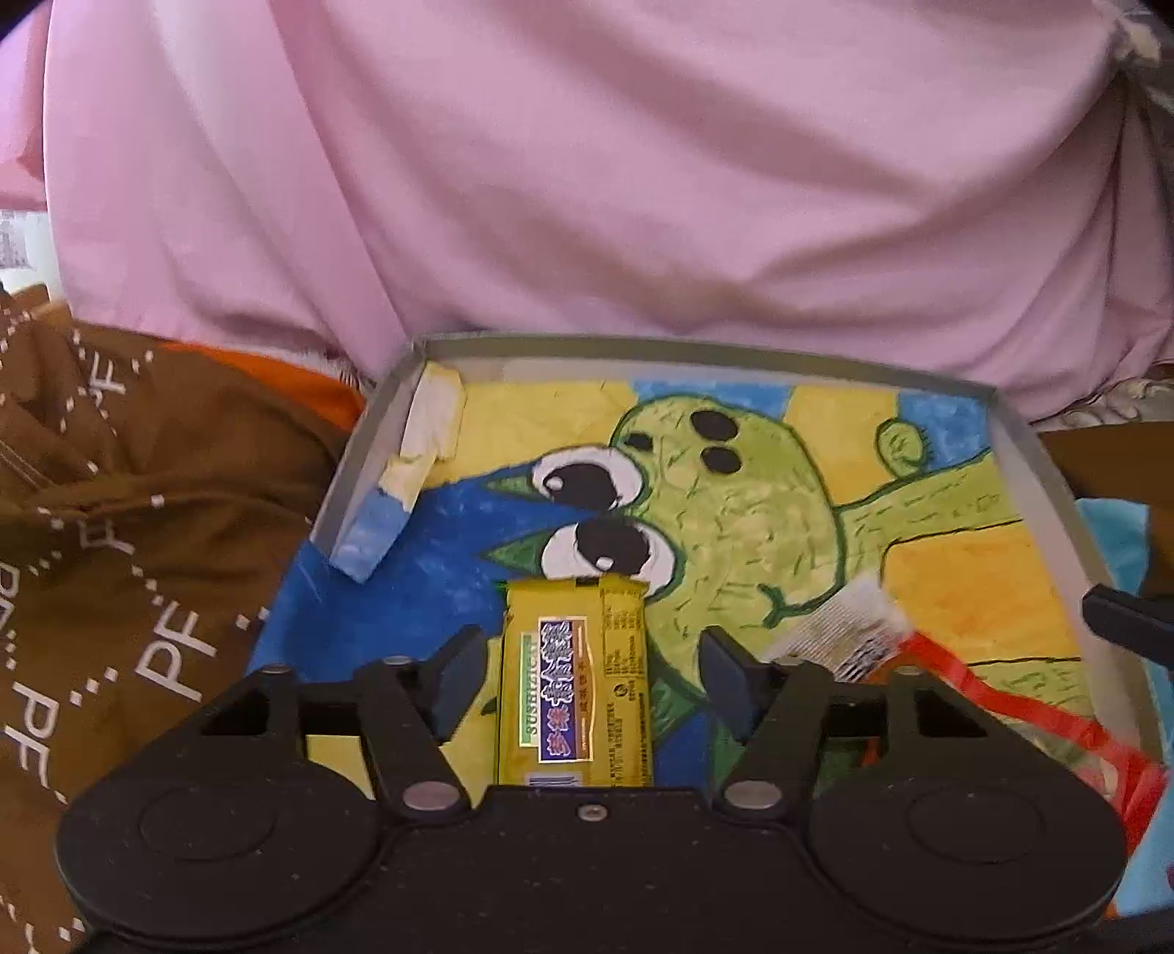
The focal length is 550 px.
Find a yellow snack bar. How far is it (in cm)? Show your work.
Location: (572, 704)
Opposite edges: (501, 680), (647, 680)
Apparent size = 647 - 501 = 146 px
Real size ~ 5.0 cm
Depth = focal length * real size / apparent size = 550 * 5.0 / 146 = 18.8 cm
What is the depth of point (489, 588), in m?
0.217
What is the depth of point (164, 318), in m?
0.240
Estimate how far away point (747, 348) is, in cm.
27.7
